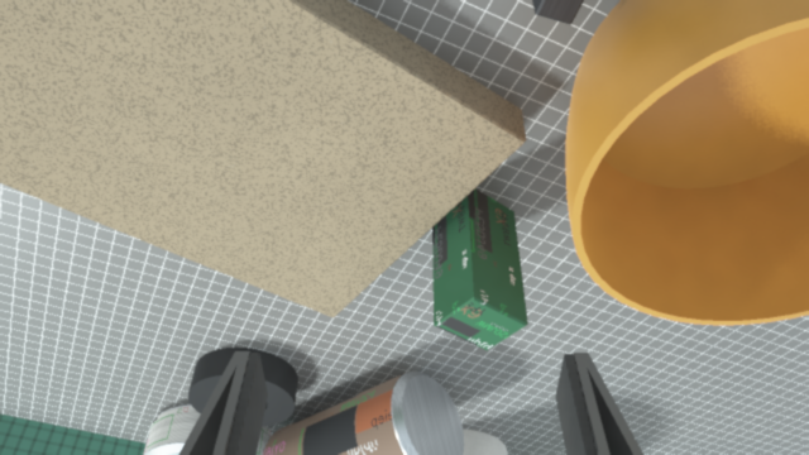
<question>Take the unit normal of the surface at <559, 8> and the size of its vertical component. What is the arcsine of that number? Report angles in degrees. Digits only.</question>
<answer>90</answer>
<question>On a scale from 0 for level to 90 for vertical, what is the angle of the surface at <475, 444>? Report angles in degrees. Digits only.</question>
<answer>85</answer>
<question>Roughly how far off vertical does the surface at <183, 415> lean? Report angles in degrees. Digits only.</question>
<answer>0</answer>
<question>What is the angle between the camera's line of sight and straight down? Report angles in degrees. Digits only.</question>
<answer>47</answer>
